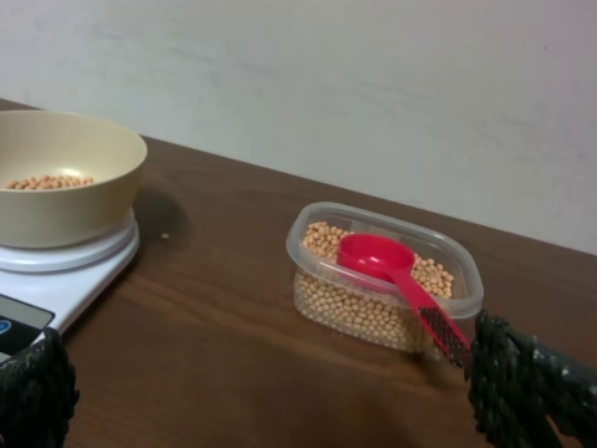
Measured from the fingertips, the scoop at (373, 255) is 28.0 centimetres away.
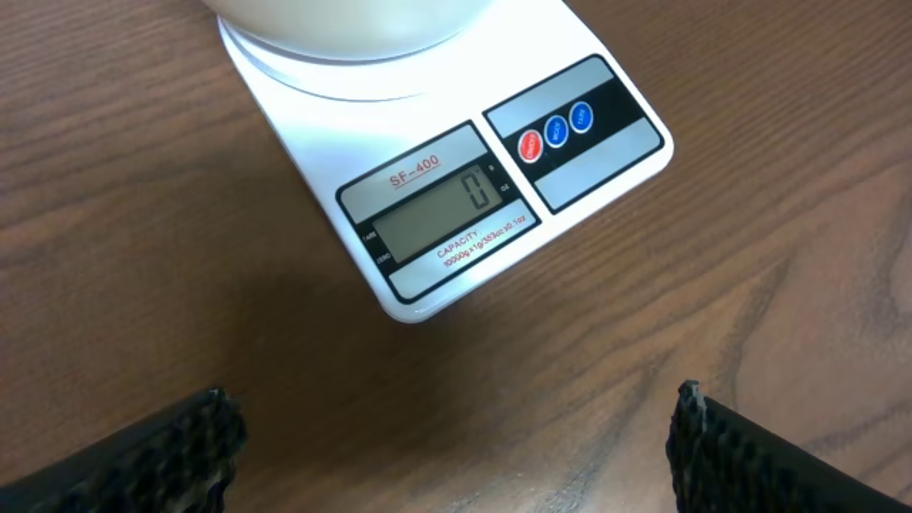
Measured from the fingertips, the white scale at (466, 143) is 13.2 centimetres away.
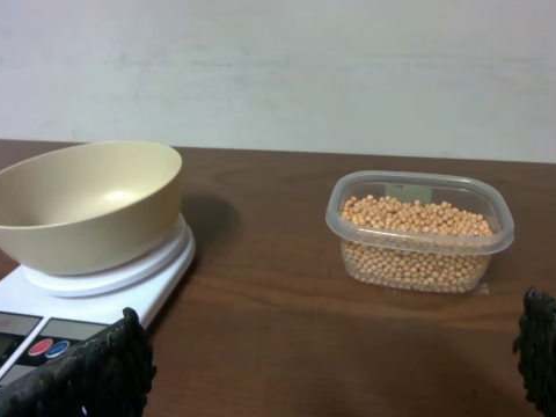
Measured from the fingertips, the white scale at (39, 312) is 31.3 centimetres away.
